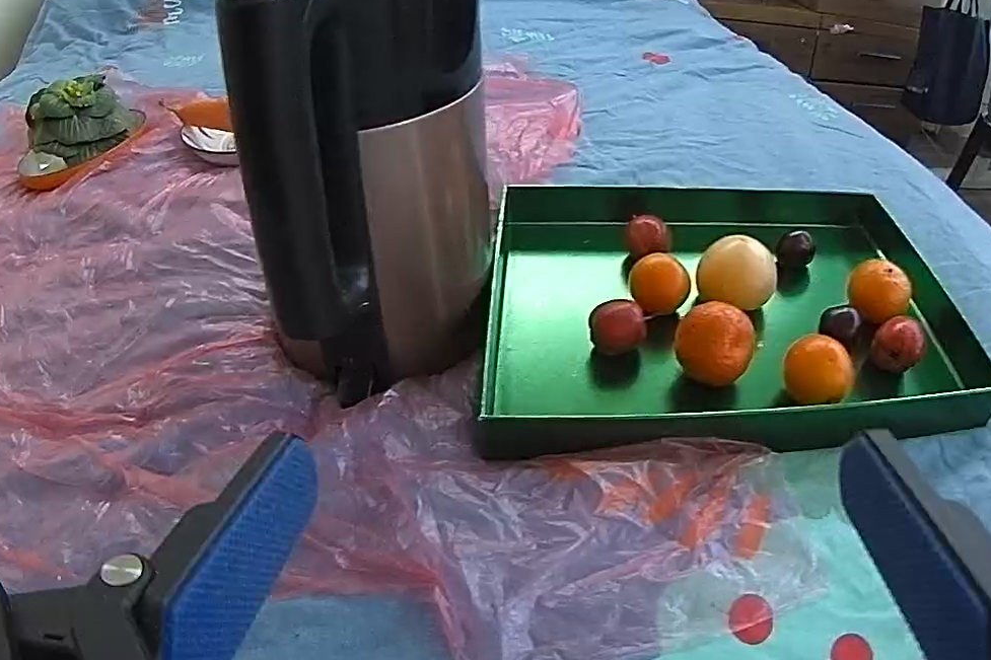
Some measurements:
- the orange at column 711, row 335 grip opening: 4.4 centimetres
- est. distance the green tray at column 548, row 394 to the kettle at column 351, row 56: 20.1 centimetres
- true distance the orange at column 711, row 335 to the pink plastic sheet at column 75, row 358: 40.3 centimetres
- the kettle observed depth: 23.2 centimetres
